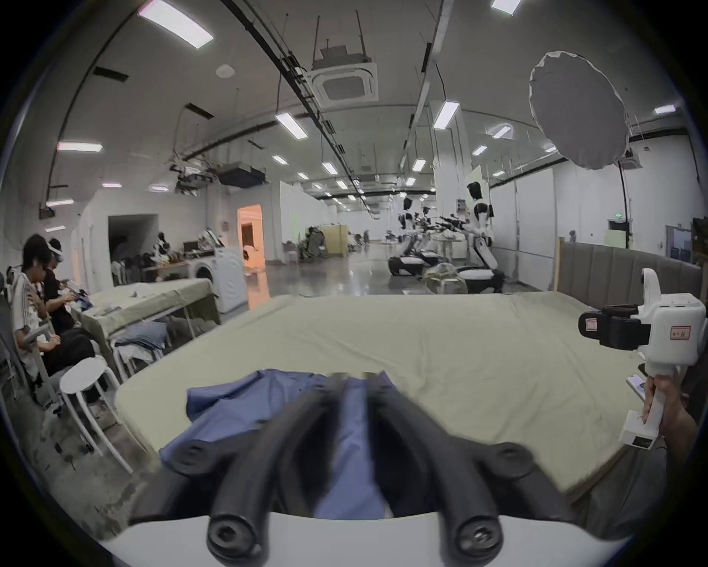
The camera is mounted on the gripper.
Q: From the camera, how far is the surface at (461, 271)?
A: Looks like 263.4 centimetres.
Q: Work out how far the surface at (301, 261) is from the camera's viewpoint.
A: Roughly 731.6 centimetres.
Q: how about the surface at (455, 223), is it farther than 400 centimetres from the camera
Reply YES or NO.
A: NO
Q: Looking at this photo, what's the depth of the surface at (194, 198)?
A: Estimated at 556.7 centimetres.
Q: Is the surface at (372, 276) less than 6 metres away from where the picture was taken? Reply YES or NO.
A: YES
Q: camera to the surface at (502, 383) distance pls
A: About 39.0 centimetres from the camera.
